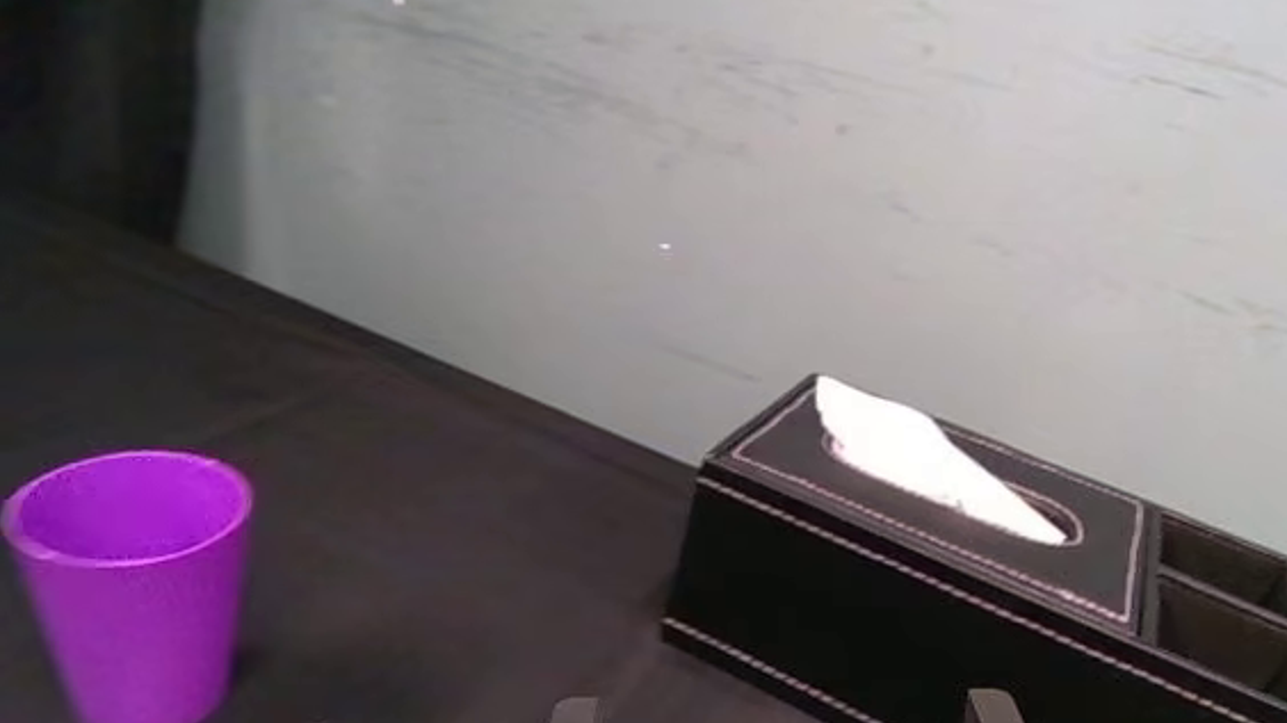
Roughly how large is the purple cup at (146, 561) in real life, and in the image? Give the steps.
Real size ≈ 9.5 cm
Endpoints: (104, 454), (207, 715)
Size in the image = √((207 − 104)² + (715 − 454)²) = 281 px
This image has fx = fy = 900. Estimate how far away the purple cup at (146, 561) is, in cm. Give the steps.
Distance from the camera = focal length × real size / size in the image = 900 × 9.5 / 281 = 30.4 cm
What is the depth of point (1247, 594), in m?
0.398
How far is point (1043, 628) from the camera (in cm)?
31.8
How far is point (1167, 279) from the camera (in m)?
0.625
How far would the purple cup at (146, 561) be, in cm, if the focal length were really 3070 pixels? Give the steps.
Distance from the camera = focal length × real size / size in the image = 3070 × 9.5 / 281 = 103.8 cm
